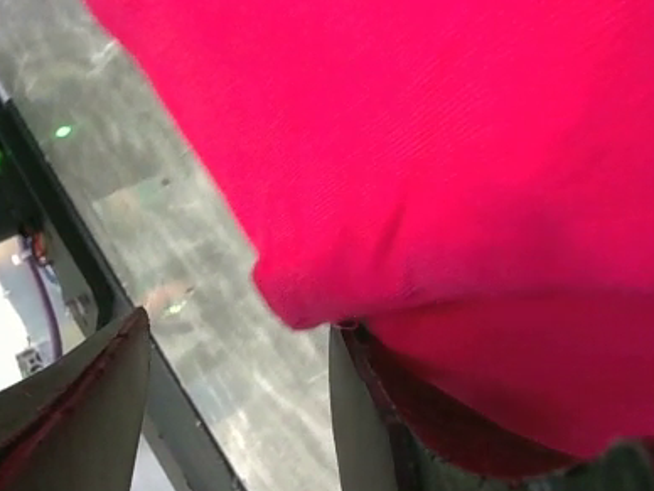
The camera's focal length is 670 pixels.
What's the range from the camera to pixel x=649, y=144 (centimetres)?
7.2 centimetres
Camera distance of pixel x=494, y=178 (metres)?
0.088 metres
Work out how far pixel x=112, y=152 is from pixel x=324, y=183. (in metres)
0.143 metres
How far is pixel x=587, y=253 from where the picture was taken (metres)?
0.082 metres
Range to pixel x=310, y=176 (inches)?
4.6 inches
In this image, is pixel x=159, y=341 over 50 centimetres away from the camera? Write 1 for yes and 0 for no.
0
